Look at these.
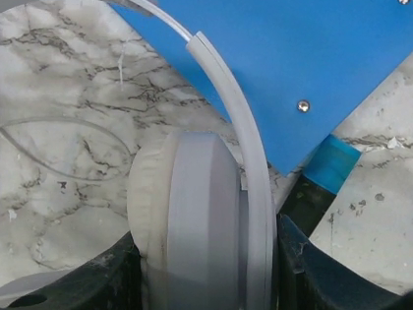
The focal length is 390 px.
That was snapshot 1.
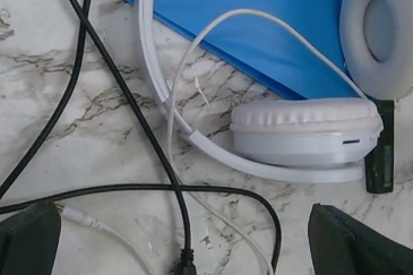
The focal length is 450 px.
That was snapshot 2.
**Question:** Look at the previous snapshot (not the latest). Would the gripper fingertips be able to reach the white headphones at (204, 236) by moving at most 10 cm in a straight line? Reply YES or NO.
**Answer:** YES

